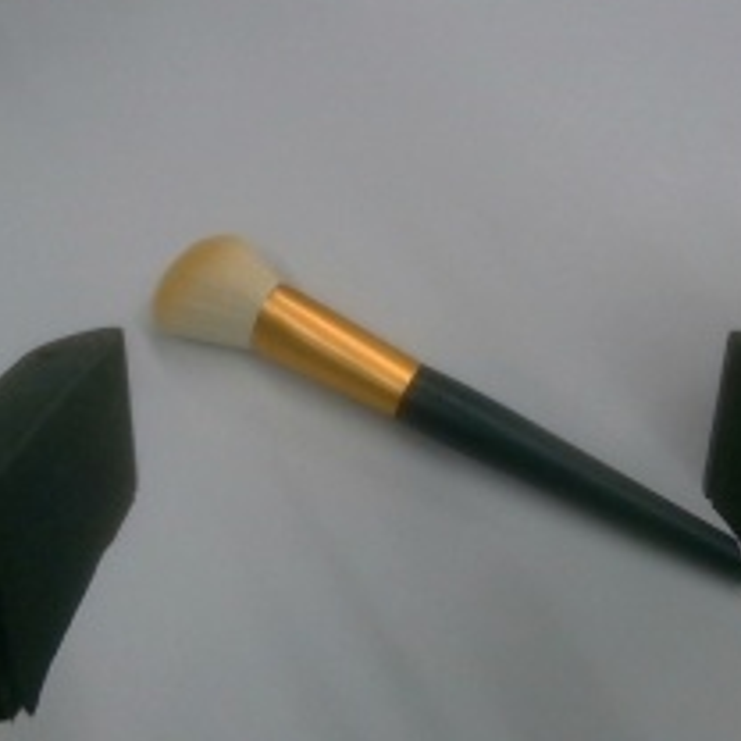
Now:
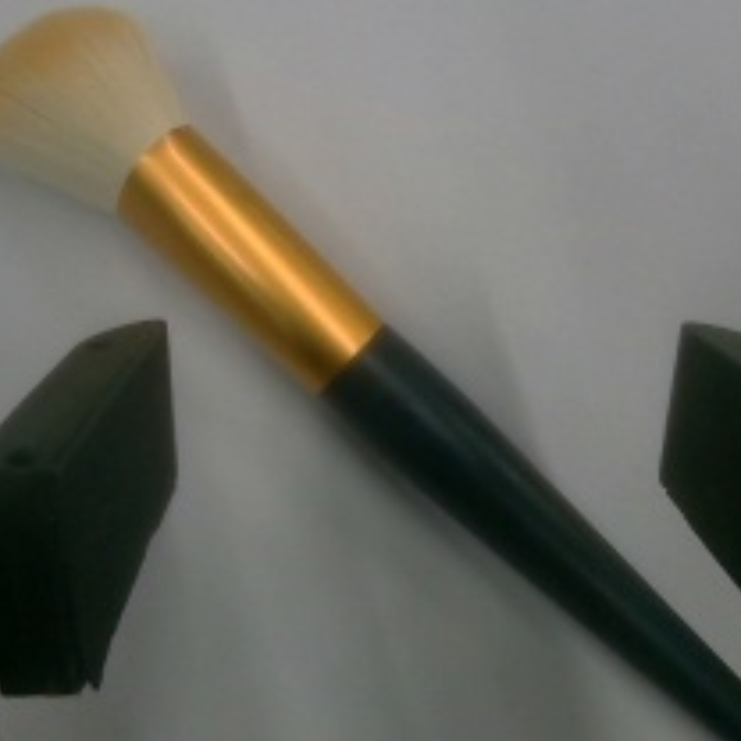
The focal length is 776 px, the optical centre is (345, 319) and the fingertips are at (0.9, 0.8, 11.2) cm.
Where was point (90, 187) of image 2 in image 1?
[236, 327]
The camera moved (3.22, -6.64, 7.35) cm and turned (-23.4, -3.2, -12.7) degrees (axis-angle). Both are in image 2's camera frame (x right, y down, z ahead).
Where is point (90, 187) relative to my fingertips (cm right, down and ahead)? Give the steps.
Same point in image 1: (236, 327)
Lens distortion: small
Corrected for the turn = (236, 327) rotated by (23.4, 3.2, 12.7) degrees = (311, -26)
Parallax in x = 311 − 90 = 221 px
Pixels from centre = 311 − 345 = -34 px
Depth = (focal length × move right − pixels from centre × move ahead) ÷ parallax = (776 × 3.22 − (-34) × 7.35) ÷ 221 = (2498.72 − (-249.9)) ÷ 221 = 2748.62 ÷ 221 = 12.4 cm
Right of the camera = (x − centre x) × depth ÷ focal length = (90 − 345) × 12.4 ÷ 776 = -4.1 cm
Down from the camera = (y − centre y) × depth ÷ focal length = (187 − 319) × 12.4 ÷ 776 = -2.1 cm
Offset = (right, down, depth) − fingertips = (-4.1, -2.1, 12.4) − (0.9, 0.8, 11.2) = (-5.0, -2.9, 1.2) cm
Between the fingers? no
